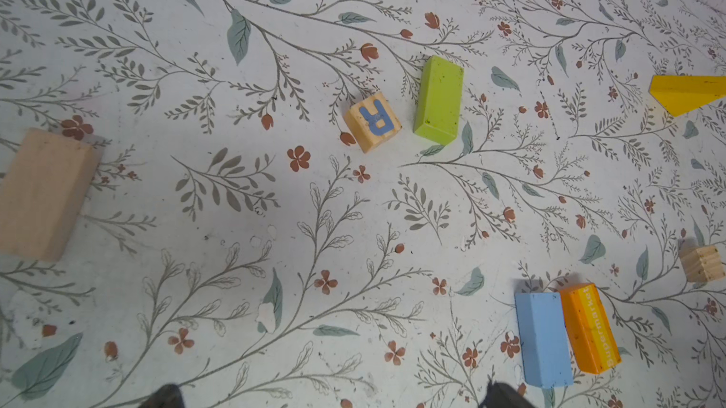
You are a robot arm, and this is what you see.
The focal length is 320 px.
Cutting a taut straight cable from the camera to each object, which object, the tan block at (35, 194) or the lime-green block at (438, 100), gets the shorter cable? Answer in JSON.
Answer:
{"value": "the tan block"}
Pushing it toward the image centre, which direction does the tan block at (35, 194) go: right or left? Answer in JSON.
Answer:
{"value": "right"}
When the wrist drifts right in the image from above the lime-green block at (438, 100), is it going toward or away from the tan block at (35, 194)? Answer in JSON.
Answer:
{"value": "away from"}
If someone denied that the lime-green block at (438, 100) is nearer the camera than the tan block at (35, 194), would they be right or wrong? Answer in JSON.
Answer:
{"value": "right"}
